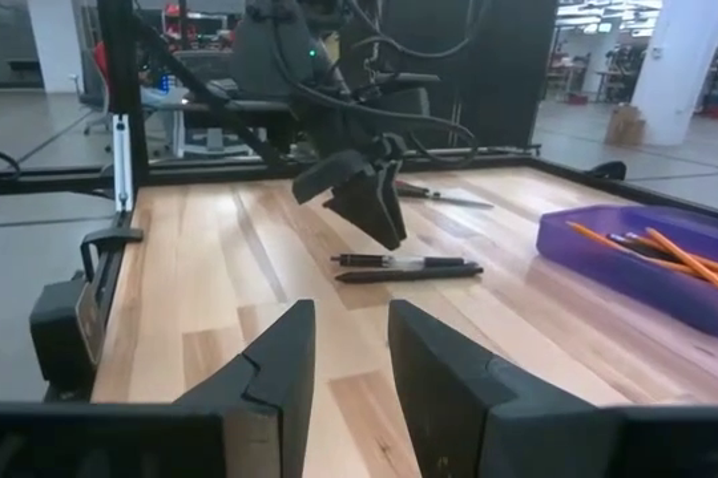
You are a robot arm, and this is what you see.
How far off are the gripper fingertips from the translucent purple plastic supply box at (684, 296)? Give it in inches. ~14.9 inches
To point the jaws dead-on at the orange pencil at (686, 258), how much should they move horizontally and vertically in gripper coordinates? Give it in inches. right by 13.4 inches / down by 3.9 inches
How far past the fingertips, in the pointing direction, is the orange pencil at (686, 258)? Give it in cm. ~27.4 centimetres
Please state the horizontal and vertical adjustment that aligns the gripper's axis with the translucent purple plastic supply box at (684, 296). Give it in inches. right by 11.5 inches / down by 4.3 inches
